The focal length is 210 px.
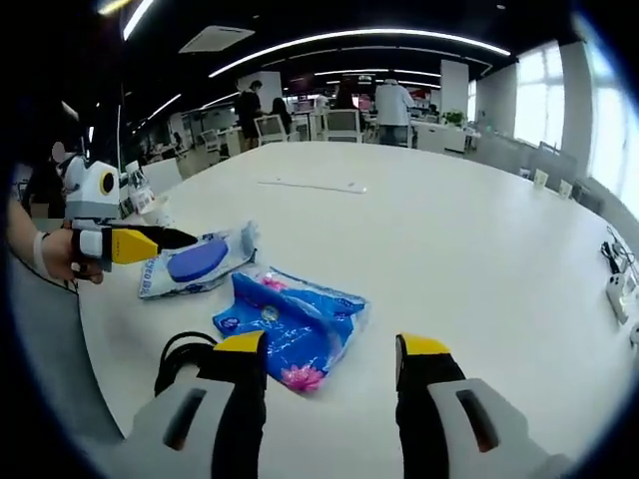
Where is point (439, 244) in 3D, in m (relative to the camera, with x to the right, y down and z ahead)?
(0.167, 0.004, 0.286)

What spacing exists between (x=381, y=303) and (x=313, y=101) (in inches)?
152.35

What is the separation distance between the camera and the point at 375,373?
0.497ft

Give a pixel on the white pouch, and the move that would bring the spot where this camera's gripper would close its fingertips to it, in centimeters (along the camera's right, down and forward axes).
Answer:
(197,261), offset (-20.4, -2.6, 13.6)

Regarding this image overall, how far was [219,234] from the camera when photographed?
32.3 centimetres

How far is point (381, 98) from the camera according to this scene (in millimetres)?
2113

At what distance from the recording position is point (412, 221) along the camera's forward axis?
0.342m

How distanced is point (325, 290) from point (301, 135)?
12.279 feet

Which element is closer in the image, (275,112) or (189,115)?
(275,112)

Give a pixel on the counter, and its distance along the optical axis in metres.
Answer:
(479, 239), 0.288 metres

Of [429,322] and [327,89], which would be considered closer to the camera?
[429,322]

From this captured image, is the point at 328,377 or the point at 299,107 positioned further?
the point at 299,107

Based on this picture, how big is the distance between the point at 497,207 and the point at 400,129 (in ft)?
7.977

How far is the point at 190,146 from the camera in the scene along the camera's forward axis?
4.288 m

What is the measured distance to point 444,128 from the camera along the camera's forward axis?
7.746 feet

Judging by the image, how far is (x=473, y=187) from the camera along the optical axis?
0.482 meters

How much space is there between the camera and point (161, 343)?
16.4cm

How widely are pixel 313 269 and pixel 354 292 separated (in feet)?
0.206

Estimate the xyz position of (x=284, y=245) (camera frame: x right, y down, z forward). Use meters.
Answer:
(-0.066, 0.006, 0.304)
